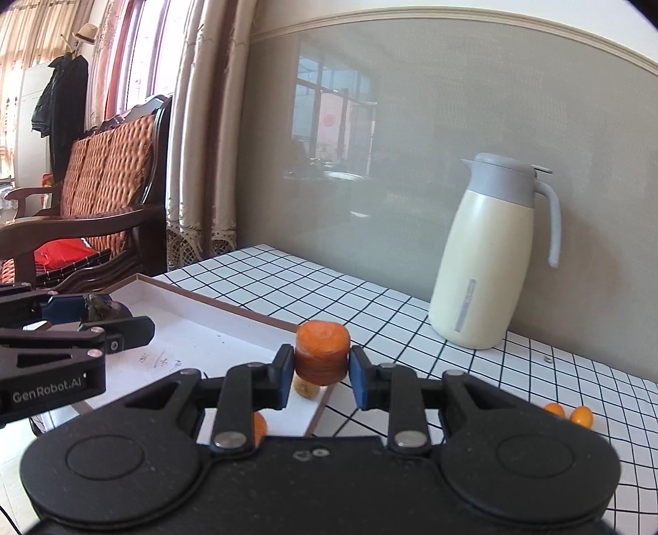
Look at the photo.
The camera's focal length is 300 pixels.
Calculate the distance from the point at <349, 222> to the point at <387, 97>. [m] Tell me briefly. The Euclidean distance from the point at <349, 222> to the point at <387, 97> measures 0.265 m.
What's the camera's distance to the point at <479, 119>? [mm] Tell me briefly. The depth of the point at <479, 119> is 420 mm.
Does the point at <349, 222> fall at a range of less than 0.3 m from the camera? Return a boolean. False
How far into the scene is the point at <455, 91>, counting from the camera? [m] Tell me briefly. In this image, the depth of the point at <455, 91> is roughly 0.427 m.
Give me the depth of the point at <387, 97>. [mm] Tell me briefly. The camera sees the point at <387, 97> at a depth of 501 mm.
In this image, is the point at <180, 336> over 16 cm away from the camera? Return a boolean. True
